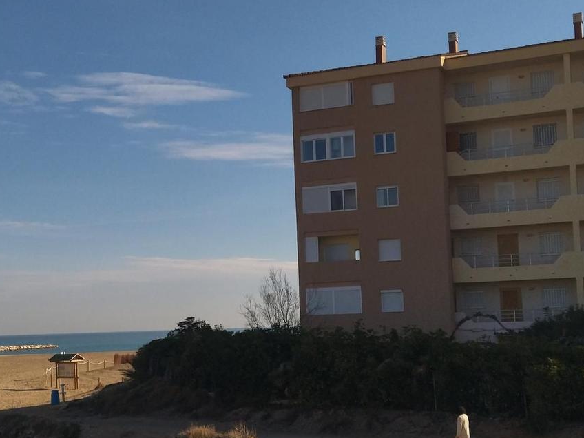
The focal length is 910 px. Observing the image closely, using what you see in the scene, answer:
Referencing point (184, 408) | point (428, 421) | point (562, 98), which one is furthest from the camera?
point (562, 98)

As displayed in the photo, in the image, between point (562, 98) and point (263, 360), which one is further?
point (562, 98)

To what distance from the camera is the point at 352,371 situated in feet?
90.6

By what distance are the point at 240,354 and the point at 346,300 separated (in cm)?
1190

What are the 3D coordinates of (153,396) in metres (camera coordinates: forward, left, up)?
(32.27, 5.00, -6.42)

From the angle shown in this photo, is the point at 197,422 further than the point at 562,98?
No

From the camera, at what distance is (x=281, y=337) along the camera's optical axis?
101ft

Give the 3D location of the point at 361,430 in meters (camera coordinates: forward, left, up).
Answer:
(26.20, -1.93, -6.04)

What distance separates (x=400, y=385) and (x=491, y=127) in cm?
1928

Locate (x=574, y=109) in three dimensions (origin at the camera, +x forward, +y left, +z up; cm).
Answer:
(4110, -1207, 472)

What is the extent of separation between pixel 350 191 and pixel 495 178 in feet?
21.2

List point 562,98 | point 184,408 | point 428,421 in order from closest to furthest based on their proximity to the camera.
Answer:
point 428,421, point 184,408, point 562,98

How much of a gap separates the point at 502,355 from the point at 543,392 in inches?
66.2

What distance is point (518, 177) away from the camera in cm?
4206

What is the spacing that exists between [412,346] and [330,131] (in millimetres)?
18428

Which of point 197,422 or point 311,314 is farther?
point 311,314

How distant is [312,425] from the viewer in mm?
27211

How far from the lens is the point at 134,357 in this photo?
118 feet

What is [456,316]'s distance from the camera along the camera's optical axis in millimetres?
41222

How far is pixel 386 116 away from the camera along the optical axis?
42.6 meters

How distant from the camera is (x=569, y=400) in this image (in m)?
23.8

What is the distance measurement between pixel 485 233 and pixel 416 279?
153 inches

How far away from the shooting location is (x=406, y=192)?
4183 centimetres
